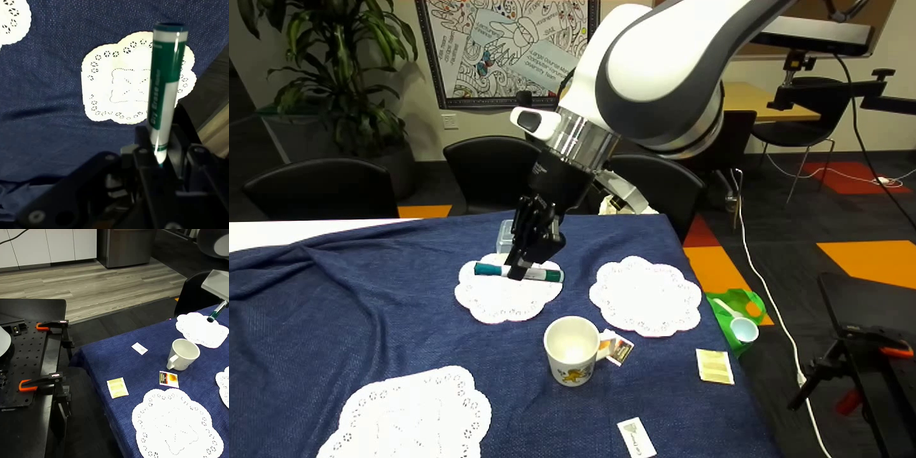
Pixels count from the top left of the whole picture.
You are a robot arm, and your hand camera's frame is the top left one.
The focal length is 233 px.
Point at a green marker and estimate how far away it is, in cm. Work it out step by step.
Position in the image: (167, 73)
Edge pixels: (149, 92), (176, 94)
Apparent span = sqrt((176 - 149)^2 + (94 - 92)^2) = 27 px
Physical span: about 1.7 cm
Distance = focal length * physical span / apparent span = 233 * 1.7 / 27 = 14.7 cm
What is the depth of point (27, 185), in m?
0.815
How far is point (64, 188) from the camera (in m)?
0.097
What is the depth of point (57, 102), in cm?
50.5
